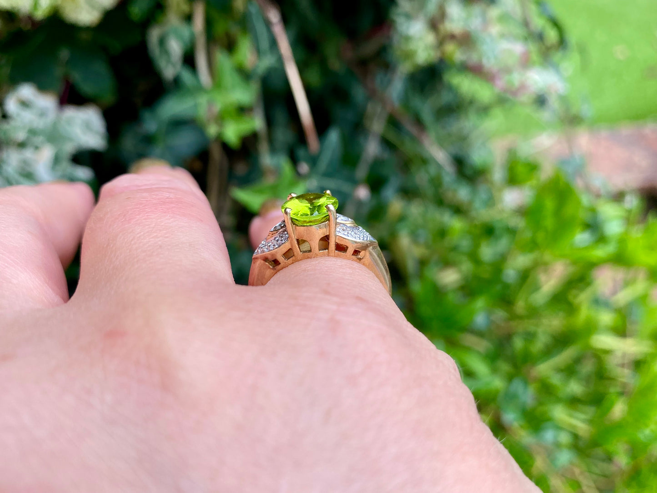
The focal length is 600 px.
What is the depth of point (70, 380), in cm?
7.1
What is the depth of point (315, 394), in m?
0.070
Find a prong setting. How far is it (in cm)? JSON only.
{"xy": [332, 228], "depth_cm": 9.2}
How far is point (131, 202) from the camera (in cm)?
9.4
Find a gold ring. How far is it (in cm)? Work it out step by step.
Position in the image: (315, 240)
Edges: (263, 240), (376, 240)
Size in the image = 376 - 263 = 113 px
True size ≈ 1.8 cm
Depth = focal length * true size / size in the image = 600 * 1.8 / 113 = 9.6 cm
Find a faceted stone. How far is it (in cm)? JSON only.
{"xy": [309, 208], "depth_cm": 9.3}
